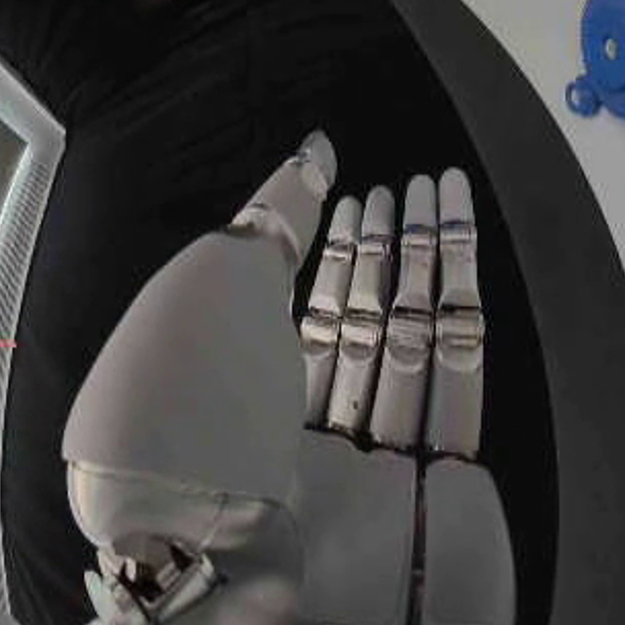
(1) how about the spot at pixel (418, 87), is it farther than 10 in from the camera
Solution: yes
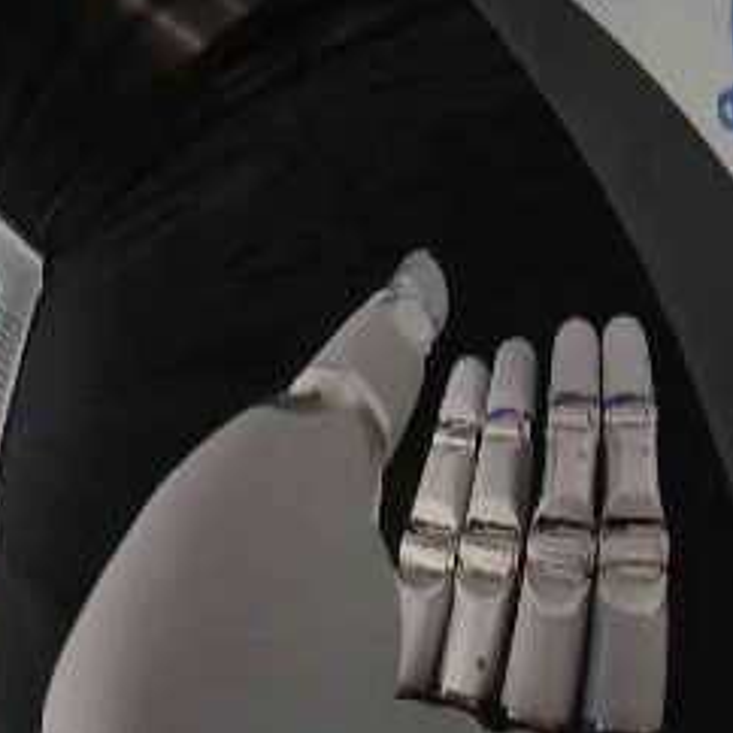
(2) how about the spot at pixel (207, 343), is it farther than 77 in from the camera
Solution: no
